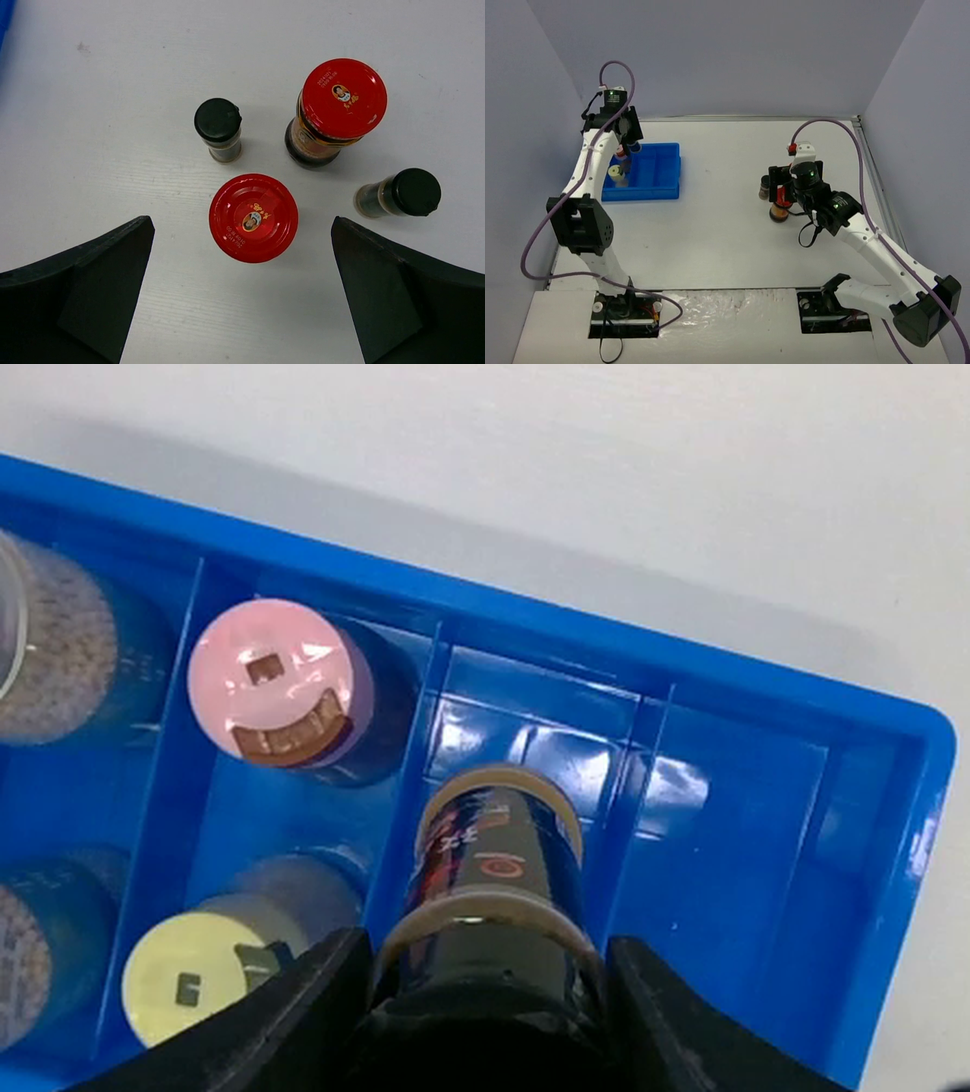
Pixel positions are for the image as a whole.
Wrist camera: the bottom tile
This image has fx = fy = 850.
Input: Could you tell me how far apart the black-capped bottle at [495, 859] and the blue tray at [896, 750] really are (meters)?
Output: 0.199
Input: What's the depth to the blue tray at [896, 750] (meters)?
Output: 0.292
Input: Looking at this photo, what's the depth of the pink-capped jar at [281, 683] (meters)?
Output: 0.237
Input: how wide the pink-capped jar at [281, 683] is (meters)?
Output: 0.044
